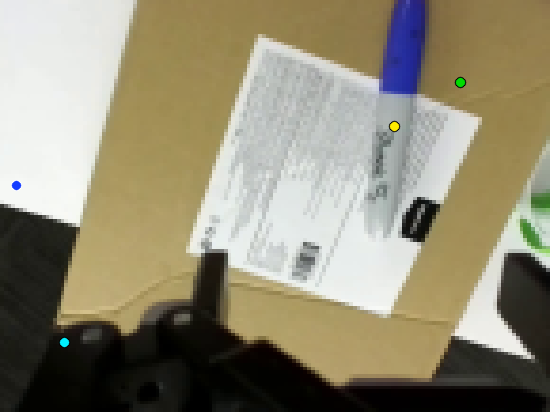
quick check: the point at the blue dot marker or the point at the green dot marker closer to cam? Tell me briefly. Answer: The point at the green dot marker is the nearer one.
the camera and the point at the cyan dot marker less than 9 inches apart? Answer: Yes.
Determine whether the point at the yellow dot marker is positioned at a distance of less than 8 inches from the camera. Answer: No.
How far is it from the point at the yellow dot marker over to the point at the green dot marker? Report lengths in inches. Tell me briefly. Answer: Somewhere around 1.9 inches.
